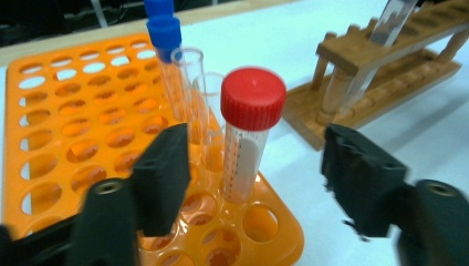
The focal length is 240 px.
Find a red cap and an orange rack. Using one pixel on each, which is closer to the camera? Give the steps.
Red cap: pixel (252, 87), depth: about 7.3 cm
Orange rack: pixel (89, 113), depth: about 16.5 cm
Compare the depths: 7.3 < 16.5
Closer to the camera: red cap
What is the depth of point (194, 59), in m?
0.105
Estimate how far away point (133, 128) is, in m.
0.157
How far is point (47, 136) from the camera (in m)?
0.154
